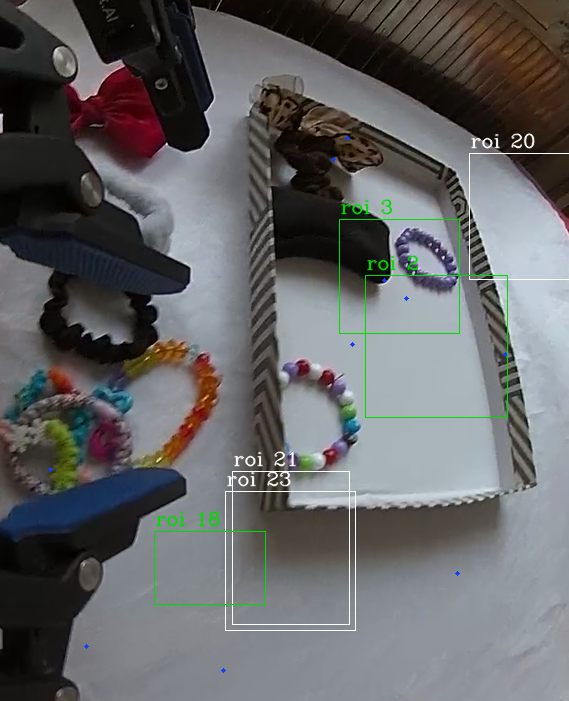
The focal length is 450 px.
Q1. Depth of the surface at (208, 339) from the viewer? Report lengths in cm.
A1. 25.4 cm

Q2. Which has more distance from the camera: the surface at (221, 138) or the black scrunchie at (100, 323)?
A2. the surface at (221, 138)

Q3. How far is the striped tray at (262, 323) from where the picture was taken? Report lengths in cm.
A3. 25.0 cm

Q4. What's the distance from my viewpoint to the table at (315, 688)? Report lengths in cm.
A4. 20.0 cm

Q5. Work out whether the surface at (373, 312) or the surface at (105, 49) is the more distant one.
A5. the surface at (373, 312)

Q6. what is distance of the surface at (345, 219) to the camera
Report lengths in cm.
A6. 30.7 cm

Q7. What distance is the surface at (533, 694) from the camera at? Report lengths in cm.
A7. 25.8 cm

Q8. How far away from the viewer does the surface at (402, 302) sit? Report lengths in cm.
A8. 34.5 cm

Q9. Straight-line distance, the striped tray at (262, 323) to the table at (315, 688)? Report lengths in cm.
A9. 21.4 cm

